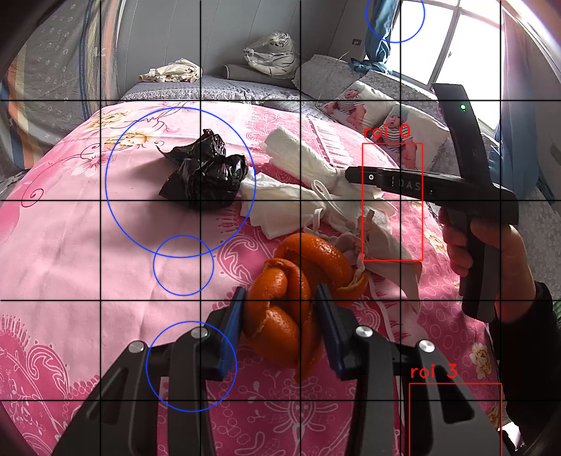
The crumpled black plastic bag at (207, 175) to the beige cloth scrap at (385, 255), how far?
158mm
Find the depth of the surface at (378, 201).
222mm
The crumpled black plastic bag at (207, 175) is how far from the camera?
155mm
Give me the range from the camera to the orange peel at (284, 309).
113mm
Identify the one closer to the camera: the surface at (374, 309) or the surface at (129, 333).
the surface at (129, 333)
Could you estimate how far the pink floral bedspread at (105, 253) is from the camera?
127mm
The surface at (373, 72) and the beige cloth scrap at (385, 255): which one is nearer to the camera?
the beige cloth scrap at (385, 255)
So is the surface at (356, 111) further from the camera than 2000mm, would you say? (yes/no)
no
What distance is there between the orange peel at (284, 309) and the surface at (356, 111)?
1334mm
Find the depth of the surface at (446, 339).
143mm
